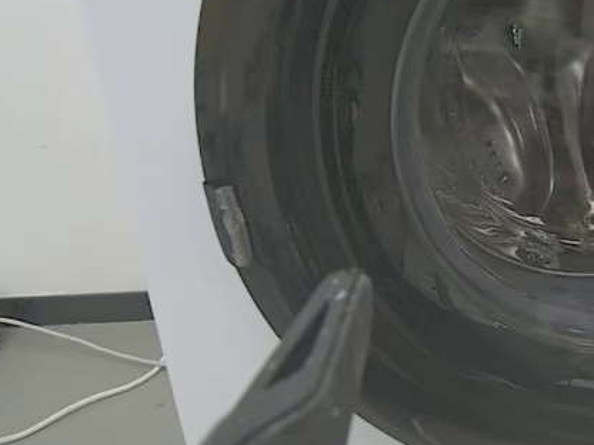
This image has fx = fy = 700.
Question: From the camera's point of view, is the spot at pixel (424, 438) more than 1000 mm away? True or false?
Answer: false

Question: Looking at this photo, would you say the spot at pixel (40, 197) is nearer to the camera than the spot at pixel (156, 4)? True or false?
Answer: false

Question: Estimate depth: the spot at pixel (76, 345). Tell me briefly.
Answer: The spot at pixel (76, 345) sits about 1223 mm away.

